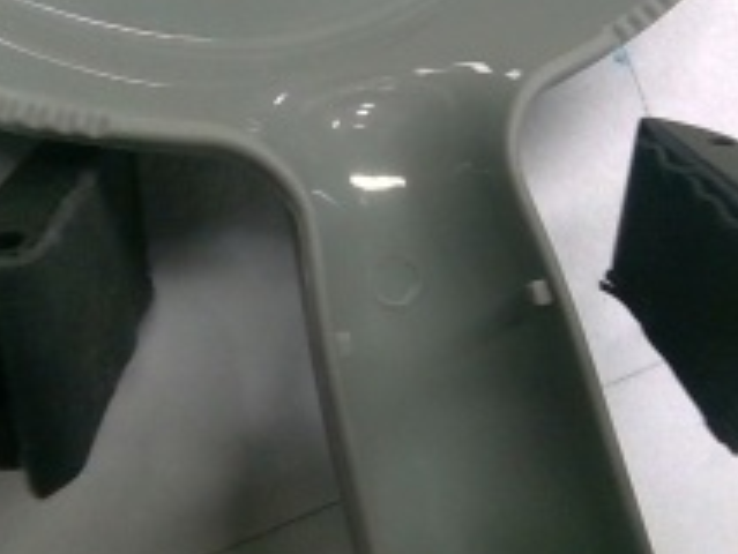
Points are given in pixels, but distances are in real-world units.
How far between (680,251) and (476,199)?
0.082ft

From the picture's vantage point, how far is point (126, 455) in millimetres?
100

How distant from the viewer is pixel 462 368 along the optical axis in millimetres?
91

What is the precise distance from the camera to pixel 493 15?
107mm

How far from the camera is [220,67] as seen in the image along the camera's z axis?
9.9cm

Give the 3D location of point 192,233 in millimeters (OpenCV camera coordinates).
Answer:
(-25, -6, 106)

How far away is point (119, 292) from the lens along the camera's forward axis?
0.267 feet

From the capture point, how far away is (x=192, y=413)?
103 millimetres

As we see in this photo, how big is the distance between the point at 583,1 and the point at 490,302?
4.7cm

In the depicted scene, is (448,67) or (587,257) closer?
(448,67)

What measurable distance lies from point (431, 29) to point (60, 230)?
6.3 cm

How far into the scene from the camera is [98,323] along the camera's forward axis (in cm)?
7.5

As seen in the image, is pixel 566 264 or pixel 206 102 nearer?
pixel 206 102

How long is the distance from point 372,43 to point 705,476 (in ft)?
0.282

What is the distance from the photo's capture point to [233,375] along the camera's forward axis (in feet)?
0.346

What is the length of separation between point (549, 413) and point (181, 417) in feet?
0.160

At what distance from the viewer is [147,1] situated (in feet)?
0.328

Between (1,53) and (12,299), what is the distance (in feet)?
0.130

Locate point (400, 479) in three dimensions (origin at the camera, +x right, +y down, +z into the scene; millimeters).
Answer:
(3, 23, 87)

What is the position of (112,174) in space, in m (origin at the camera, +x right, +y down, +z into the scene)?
(-0.028, -0.011, 0.080)

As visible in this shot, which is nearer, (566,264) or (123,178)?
(123,178)
